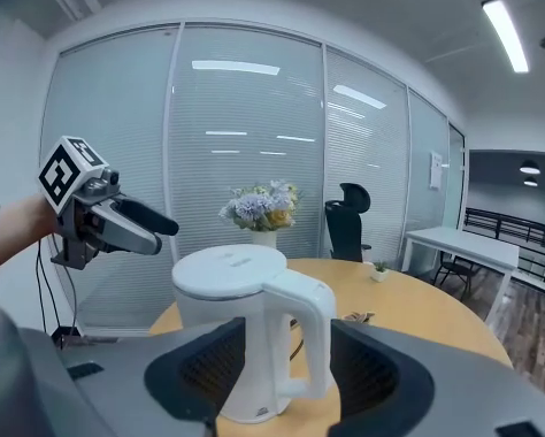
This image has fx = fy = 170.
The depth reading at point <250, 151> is 110.4 centimetres.
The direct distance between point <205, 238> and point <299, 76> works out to 134.2 centimetres.
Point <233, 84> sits 100.1 centimetres from the camera.
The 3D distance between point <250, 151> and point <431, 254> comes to 284.7 centimetres.
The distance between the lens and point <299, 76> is 109.8 centimetres.
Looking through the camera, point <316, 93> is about 115.3 centimetres away.
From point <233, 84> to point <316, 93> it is 60.6 centimetres.
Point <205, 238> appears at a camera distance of 111.0 centimetres.
